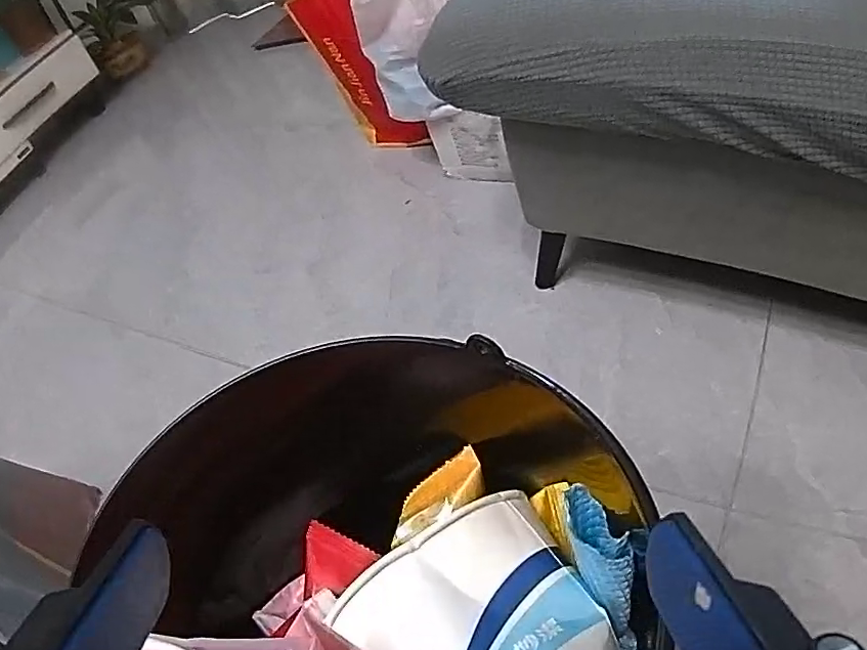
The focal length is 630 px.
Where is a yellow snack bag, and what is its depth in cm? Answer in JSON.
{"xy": [454, 481], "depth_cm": 28.5}
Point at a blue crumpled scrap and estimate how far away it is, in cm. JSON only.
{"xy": [603, 548], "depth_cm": 19.4}
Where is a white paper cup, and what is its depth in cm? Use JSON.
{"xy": [475, 619], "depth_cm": 19.3}
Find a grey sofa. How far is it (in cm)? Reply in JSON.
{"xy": [833, 77], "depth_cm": 35.2}
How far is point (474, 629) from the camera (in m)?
0.19
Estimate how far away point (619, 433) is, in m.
0.65
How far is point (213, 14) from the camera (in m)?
2.22
